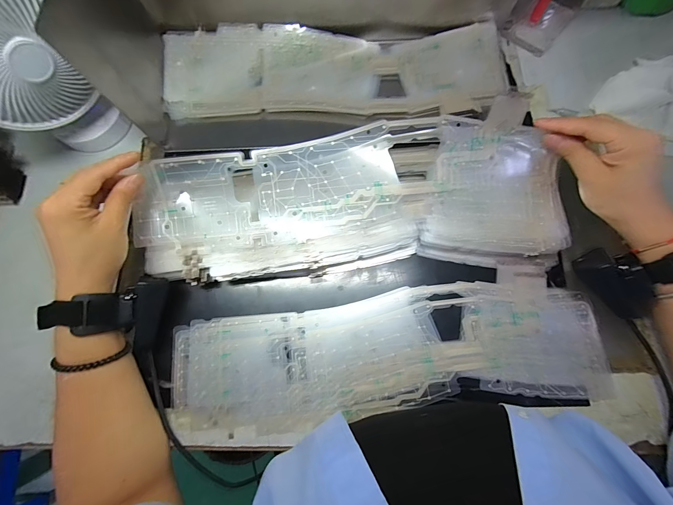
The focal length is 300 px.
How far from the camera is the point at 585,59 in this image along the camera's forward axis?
0.41 metres

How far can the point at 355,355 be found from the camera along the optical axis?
1.072 feet

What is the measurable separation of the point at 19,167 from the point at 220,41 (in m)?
0.32

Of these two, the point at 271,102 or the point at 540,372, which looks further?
the point at 271,102

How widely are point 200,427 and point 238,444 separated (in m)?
0.04

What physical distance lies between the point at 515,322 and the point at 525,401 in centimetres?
8.0

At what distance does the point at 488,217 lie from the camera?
1.070 ft

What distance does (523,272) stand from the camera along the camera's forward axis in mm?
338

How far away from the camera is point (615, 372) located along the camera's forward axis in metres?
0.32

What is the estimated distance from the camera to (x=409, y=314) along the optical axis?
33.7 cm

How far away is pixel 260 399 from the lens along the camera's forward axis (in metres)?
0.32

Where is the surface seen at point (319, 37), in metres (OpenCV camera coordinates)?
(-0.024, -0.297, 0.413)

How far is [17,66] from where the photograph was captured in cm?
28.4

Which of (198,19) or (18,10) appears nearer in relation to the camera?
(18,10)

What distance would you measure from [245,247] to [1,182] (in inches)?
13.21

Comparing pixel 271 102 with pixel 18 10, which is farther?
pixel 271 102

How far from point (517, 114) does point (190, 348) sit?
42.2 cm

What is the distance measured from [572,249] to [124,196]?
493 mm

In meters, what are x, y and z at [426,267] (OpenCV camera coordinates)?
(0.106, 0.017, 0.351)

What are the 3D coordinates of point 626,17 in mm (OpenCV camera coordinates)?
(416, -337, 428)

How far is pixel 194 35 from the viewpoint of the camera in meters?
0.41
